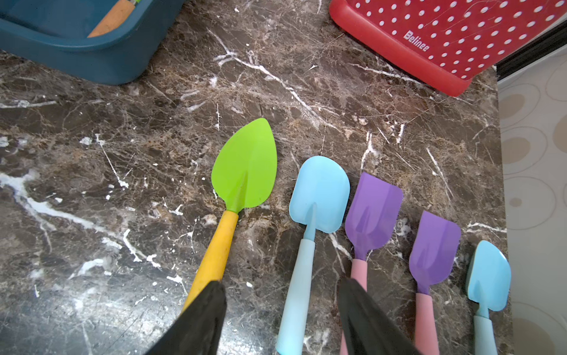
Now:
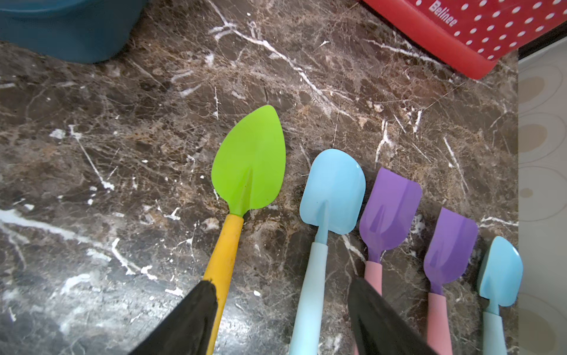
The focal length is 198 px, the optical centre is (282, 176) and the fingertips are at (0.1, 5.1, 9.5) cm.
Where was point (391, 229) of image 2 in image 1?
[377, 230]
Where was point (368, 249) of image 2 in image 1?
[355, 248]
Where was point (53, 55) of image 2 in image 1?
[87, 79]
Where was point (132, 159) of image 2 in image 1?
[145, 162]
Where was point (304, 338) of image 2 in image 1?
[290, 331]
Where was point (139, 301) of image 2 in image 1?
[143, 285]
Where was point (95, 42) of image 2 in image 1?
[122, 69]
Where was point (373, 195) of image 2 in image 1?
[357, 198]
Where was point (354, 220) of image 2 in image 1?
[340, 220]
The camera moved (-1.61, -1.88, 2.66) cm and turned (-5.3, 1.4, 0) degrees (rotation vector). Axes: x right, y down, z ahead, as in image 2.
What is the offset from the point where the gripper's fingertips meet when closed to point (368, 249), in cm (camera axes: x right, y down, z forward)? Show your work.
Match in image 1: (355, 248)
Lens distortion: small
With the camera's turn undone = (355, 248) rotated by (5.3, -1.4, 0) degrees = (348, 227)
Disparity in y = 227 - 249 = -22 px
Pixels from centre = 227 - 176 = 51 px
Depth = (focal length × move down - pixels from centre × move ahead) / disparity = (198 × (-1.88) - 51 × 2.66) / (-22) = (-372.24 - 135.66) / (-22) = -507.9 / (-22) = 23.1 cm
Right of the camera ≈ 10.0 cm
Down from the camera ≈ 7.9 cm
Offset = (right, down, depth) - fingertips = (10.0, 7.9, 23.1) - (0.1, 5.1, 9.5) = (9.9, 2.8, 13.6) cm
Between the fingers? no
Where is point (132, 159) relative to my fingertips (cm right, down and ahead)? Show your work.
Match in image 1: (145, 162)
Lens distortion: small
With the camera's turn undone = (145, 162) rotated by (5.3, -1.4, 0) degrees = (136, 143)
Disparity in y = 143 - 159 = -16 px
Pixels from centre = 143 - 176 = -33 px
Depth = (focal length × move down - pixels from centre × move ahead) / disparity = (198 × (-1.88) - (-33) × 2.66) / (-16) = (-372.24 - (-87.78)) / (-16) = -284.46 / (-16) = 17.8 cm
Right of the camera = (x - centre x) × depth / focal length = (132 - 282) × 17.8 / 198 = -13.5 cm
Down from the camera = (y - centre y) × depth / focal length = (159 - 176) × 17.8 / 198 = -1.5 cm
Offset = (right, down, depth) - fingertips = (-13.5, -1.5, 17.8) - (0.1, 5.1, 9.5) = (-13.6, -6.6, 8.3) cm
Between the fingers? no
